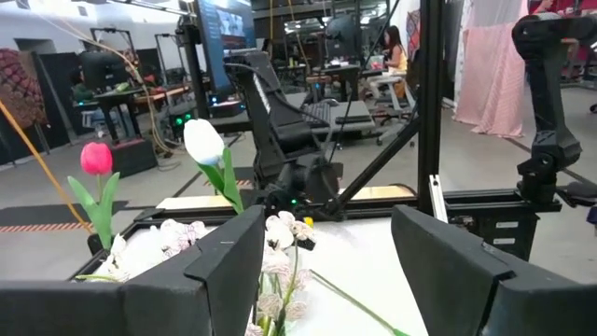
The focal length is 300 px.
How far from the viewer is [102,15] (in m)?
4.827

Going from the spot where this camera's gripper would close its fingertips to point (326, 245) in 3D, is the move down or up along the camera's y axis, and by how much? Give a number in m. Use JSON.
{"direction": "down", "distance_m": 0.138}

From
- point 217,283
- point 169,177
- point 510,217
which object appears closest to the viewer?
point 217,283

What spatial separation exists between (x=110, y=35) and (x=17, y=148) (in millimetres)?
2279

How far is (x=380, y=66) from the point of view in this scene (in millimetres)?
3875

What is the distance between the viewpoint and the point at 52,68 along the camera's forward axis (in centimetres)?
455.3

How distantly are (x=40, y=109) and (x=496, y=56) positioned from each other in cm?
654.0

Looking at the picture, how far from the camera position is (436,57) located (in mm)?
588

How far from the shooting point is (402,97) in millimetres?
3792

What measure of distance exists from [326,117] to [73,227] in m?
2.698

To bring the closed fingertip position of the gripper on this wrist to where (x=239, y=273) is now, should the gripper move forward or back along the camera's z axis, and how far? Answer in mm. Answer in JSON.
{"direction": "back", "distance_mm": 33}

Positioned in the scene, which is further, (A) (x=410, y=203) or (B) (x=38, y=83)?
(B) (x=38, y=83)

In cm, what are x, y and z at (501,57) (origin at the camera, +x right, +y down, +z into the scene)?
(243.1, -137.7, 362.9)

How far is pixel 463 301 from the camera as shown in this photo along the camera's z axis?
68 millimetres

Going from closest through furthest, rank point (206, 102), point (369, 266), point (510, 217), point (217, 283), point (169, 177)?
point (217, 283) < point (369, 266) < point (510, 217) < point (206, 102) < point (169, 177)

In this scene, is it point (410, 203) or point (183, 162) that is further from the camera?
point (183, 162)

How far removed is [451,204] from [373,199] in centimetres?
18.5

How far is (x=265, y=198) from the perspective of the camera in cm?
50.8

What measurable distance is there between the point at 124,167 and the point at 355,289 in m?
4.150

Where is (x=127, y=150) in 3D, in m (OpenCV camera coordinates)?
(-2.246, -0.262, 3.886)

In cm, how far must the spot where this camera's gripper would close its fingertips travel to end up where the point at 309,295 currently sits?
45.1

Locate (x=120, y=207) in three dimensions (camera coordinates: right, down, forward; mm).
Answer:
(-1855, 378, 3092)

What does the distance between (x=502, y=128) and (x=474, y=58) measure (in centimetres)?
102.5

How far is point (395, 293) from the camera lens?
19.66 inches

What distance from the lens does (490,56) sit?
3788mm

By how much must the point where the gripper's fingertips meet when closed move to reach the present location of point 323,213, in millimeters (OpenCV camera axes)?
(44, 84, 631)
